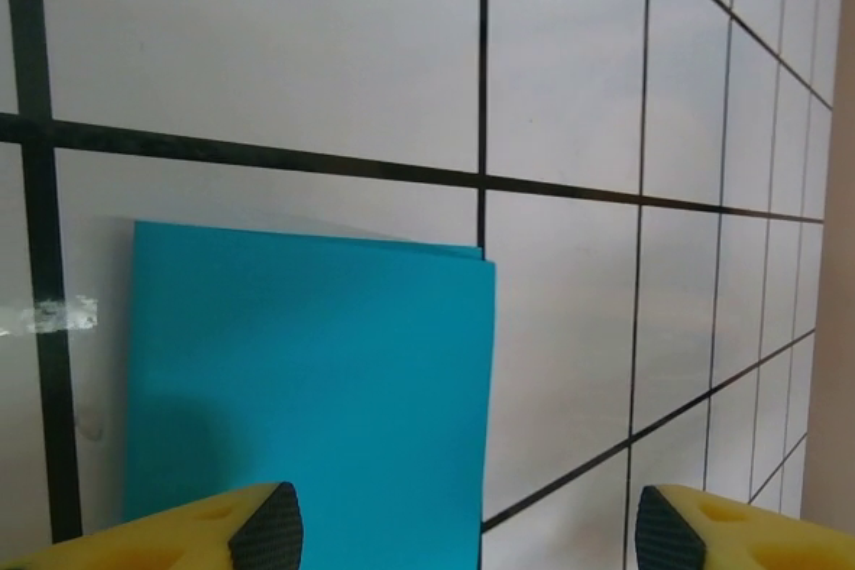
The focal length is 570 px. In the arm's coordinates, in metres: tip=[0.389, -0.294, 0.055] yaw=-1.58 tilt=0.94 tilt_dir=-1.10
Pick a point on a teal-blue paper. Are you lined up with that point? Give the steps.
Teal-blue paper: pixel (323, 363)
Spot straight below the gripper: (320, 455)
Offset right in the picture ≈ 0.001 m
Offset up in the picture ≈ 0.019 m
Picture right, in the arm's axes = (cos(yaw), sin(yaw)) = (cos(-1.58), sin(-1.58)) = (-0.009, -1.000)
Picture up, in the arm's axes = (-sin(yaw), cos(yaw)) = (1.000, -0.009)
Move = offset right × picture right + offset up × picture up = 0.001 × (-0.009, -1.000) + 0.019 × (1.000, -0.009) = (0.019, -0.001) m
Goal = tip + move = (0.389, -0.294) + (0.019, -0.001) = (0.408, -0.295) m
Distance to move = √(0.019² + (-0.001)²) = 0.019 m
Lined up (within 0.02 m)? 0.019 < 0.02, so yes
